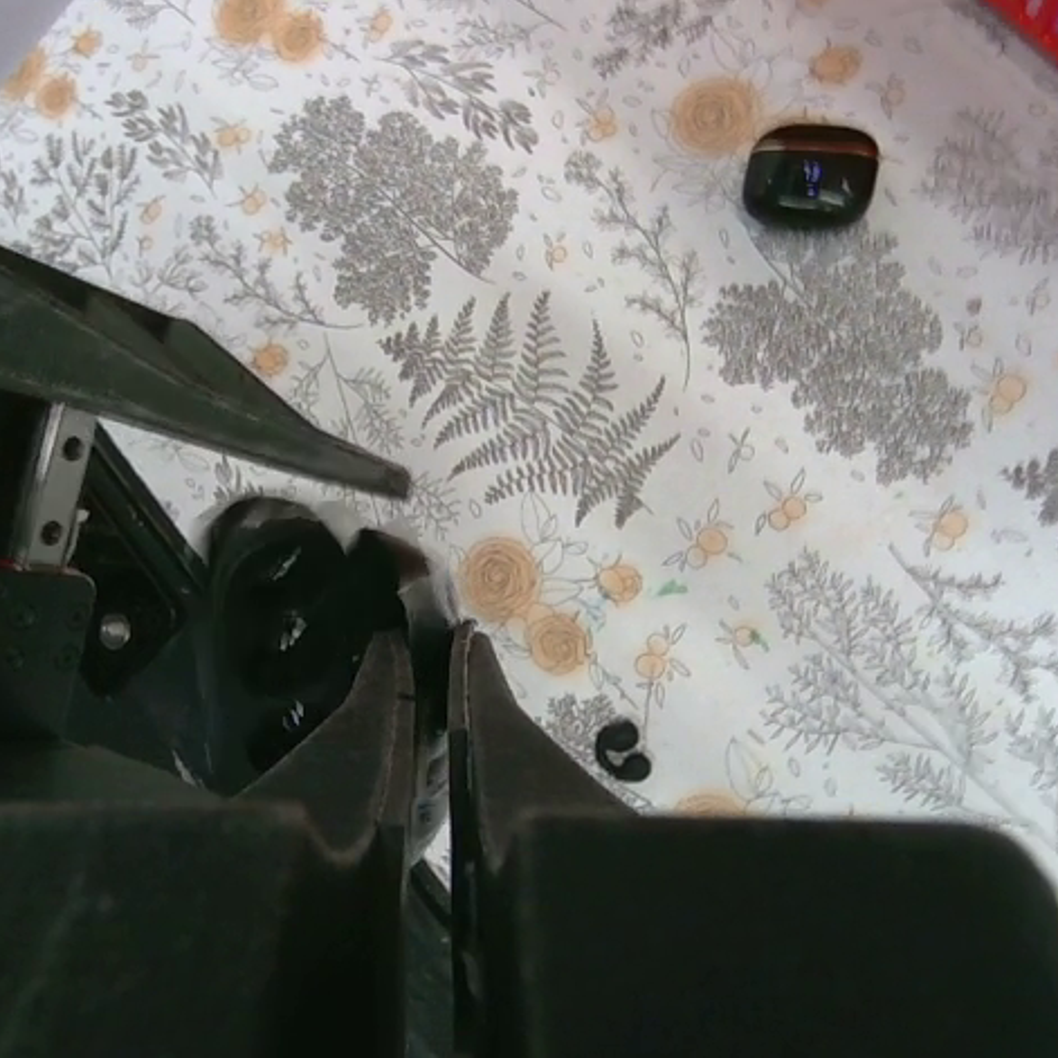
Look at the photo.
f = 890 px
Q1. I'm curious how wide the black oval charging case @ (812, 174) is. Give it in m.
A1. ~0.052 m

